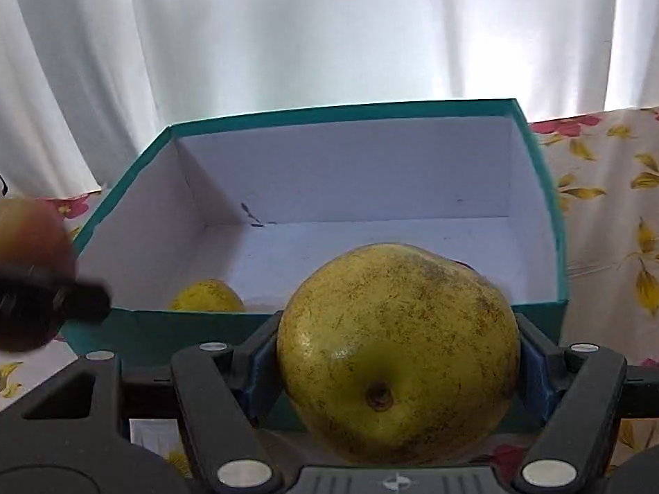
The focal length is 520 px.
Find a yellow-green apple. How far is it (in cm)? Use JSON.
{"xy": [398, 350], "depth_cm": 9.5}
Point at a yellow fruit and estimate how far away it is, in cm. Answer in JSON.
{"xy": [208, 295], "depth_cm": 30.3}
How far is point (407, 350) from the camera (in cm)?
9.5
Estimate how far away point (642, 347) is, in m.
0.301
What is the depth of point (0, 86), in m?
0.458
